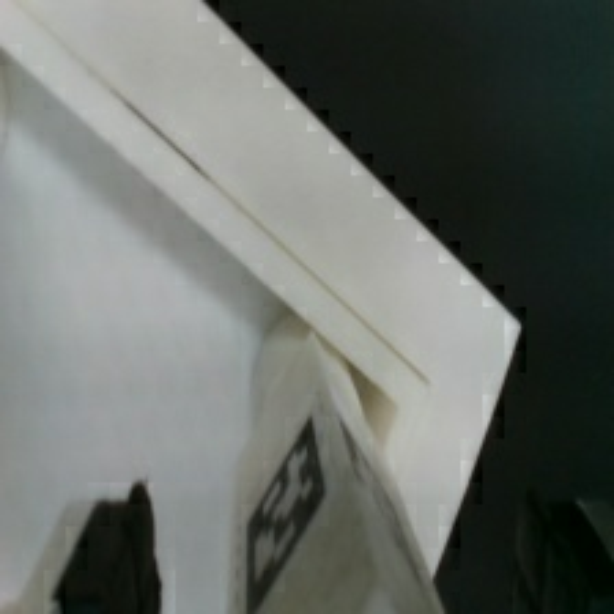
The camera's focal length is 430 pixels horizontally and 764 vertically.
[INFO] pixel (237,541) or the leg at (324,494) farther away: pixel (237,541)
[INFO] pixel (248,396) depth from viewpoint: 5.7in
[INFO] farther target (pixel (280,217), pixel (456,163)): pixel (456,163)
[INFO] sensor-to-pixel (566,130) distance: 5.8in
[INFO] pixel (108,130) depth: 4.1in
